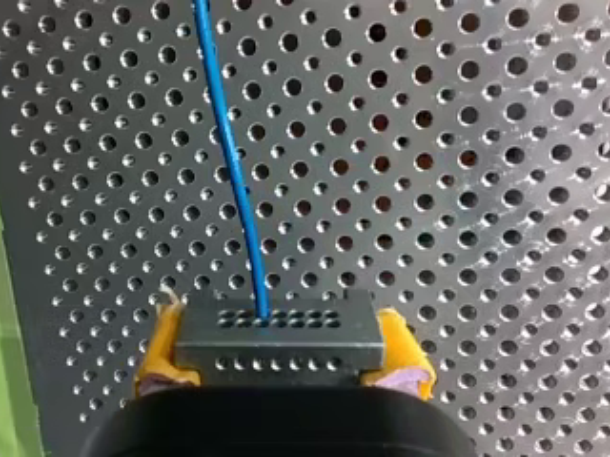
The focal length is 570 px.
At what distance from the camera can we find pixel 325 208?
295mm

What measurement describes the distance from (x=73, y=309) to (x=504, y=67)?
26.4 cm

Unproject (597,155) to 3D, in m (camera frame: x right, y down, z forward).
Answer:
(0.133, -0.033, 0.272)

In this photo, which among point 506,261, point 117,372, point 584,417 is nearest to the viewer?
point 506,261

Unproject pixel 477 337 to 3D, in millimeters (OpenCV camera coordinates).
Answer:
(90, 58, 306)

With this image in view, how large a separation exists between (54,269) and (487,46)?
25.8cm

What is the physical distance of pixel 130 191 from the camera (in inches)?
12.00

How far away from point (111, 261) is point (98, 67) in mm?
105

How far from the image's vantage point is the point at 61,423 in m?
0.360

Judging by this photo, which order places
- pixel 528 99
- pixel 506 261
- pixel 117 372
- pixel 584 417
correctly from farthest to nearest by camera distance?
pixel 117 372 > pixel 584 417 > pixel 506 261 > pixel 528 99

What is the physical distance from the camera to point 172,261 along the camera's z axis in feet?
1.032

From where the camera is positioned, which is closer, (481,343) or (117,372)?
(481,343)

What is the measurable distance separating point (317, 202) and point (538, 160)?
4.14 inches

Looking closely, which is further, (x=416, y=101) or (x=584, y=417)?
(x=584, y=417)

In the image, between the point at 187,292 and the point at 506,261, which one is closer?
the point at 506,261

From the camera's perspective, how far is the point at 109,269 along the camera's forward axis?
0.321 m

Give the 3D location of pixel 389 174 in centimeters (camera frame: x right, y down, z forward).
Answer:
(4.1, -2.7, 28.5)

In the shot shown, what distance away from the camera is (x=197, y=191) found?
0.986 ft

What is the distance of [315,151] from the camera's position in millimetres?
288

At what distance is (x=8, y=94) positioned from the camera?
0.980 feet

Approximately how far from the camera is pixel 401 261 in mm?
301

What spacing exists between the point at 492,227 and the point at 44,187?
238 millimetres

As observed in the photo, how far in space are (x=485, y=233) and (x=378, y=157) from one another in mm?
65
